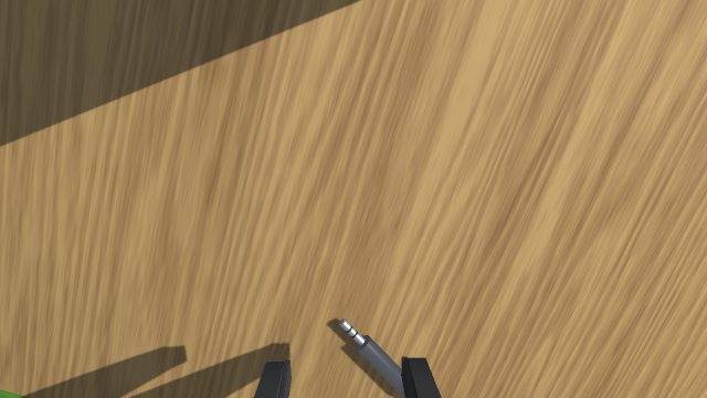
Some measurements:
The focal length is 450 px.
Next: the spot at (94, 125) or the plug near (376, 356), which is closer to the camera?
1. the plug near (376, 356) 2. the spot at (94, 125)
2. the spot at (94, 125)

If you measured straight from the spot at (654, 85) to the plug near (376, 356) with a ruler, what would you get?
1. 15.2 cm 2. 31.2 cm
1. 15.2 cm

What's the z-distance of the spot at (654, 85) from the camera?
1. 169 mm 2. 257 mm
1. 169 mm

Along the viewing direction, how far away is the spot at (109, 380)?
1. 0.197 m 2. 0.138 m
1. 0.197 m

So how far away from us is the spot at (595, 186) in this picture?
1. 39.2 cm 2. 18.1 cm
2. 18.1 cm

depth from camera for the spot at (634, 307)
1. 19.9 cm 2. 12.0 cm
1. 19.9 cm

